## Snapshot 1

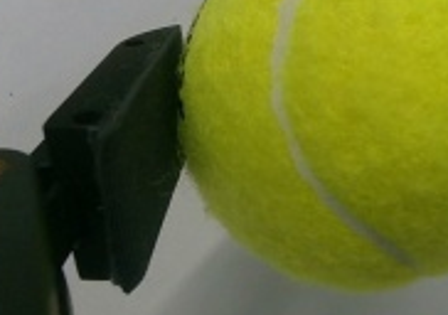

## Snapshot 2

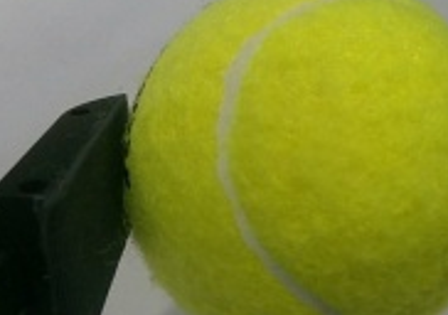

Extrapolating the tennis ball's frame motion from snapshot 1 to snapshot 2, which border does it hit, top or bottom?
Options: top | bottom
bottom
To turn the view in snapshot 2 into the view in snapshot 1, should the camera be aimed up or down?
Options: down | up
down
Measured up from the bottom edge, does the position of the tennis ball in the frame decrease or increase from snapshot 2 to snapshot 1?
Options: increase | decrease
increase
